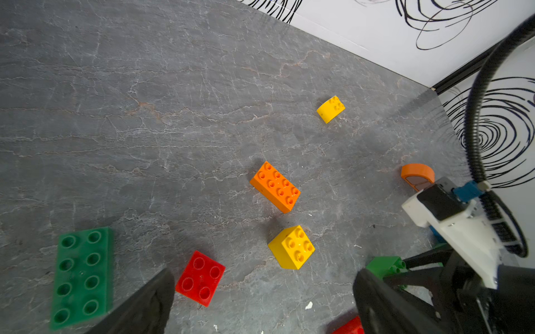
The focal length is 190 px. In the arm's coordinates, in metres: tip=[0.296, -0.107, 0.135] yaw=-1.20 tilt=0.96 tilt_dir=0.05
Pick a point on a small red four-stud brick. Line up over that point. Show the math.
Small red four-stud brick: at (201, 277)
Going straight down, the gripper lands at: (225, 268)
Offset right in the image ≈ -0.021 m
Offset up in the image ≈ -0.006 m
Image right, in the arm's axes = (cos(yaw), sin(yaw)) = (cos(-1.20), sin(-1.20)) = (0.362, -0.932)
Image up, in the arm's axes = (-sin(yaw), cos(yaw)) = (0.932, 0.362)
Move = offset right × image right + offset up × image up = -0.021 × (0.362, -0.932) + (-0.006) × (0.932, 0.362) = (-0.013, 0.017) m
Target = tip + move = (0.296, -0.107) + (-0.013, 0.017) = (0.283, -0.090) m
Length of the move = √((-0.013)² + 0.017²) = 0.021 m
Lined up before moving (within 0.02 m)? 0.021 ≥ 0.02, so no
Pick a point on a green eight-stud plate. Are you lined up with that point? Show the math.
Green eight-stud plate: at (82, 274)
Going straight down, the gripper lands at: (225, 268)
Offset right in the image ≈ -0.107 m
Offset up in the image ≈ -0.003 m
Image right, in the arm's axes = (cos(yaw), sin(yaw)) = (cos(-1.20), sin(-1.20)) = (0.362, -0.932)
Image up, in the arm's axes = (-sin(yaw), cos(yaw)) = (0.932, 0.362)
Move = offset right × image right + offset up × image up = -0.107 × (0.362, -0.932) + (-0.003) × (0.932, 0.362) = (-0.042, 0.099) m
Target = tip + move = (0.296, -0.107) + (-0.042, 0.099) = (0.254, -0.008) m
Length of the move = √((-0.042)² + 0.099²) = 0.108 m
Lined up (within 0.02 m)? 0.108 ≥ 0.02, so no
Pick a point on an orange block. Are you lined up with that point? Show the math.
Orange block: at (275, 187)
Going straight down, the gripper lands at: (225, 268)
Offset right in the image ≈ 0.061 m
Offset up in the image ≈ 0.087 m
Image right, in the arm's axes = (cos(yaw), sin(yaw)) = (cos(-1.20), sin(-1.20)) = (0.362, -0.932)
Image up, in the arm's axes = (-sin(yaw), cos(yaw)) = (0.932, 0.362)
Move = offset right × image right + offset up × image up = 0.061 × (0.362, -0.932) + 0.087 × (0.932, 0.362) = (0.103, -0.025) m
Target = tip + move = (0.296, -0.107) + (0.103, -0.025) = (0.399, -0.132) m
Length of the move = √(0.103² + (-0.025)²) = 0.106 m
Lined up (within 0.02 m)? 0.106 ≥ 0.02, so no
